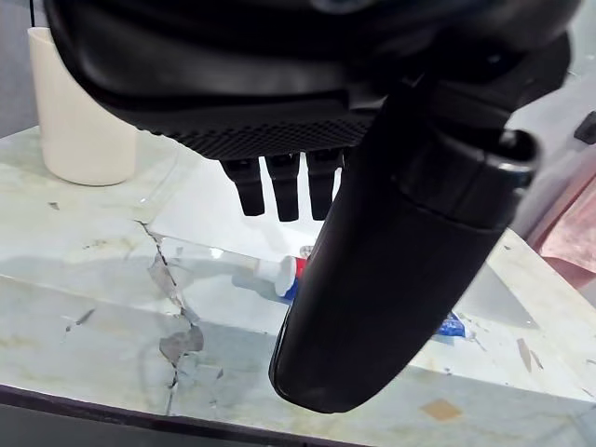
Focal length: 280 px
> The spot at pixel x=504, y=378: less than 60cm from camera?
yes
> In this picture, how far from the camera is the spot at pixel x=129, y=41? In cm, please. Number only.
4.5
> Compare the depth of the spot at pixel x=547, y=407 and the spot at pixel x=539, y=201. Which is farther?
spot at pixel x=539, y=201
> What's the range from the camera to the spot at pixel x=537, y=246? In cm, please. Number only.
70.1
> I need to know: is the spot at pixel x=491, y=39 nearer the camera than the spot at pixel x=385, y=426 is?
yes
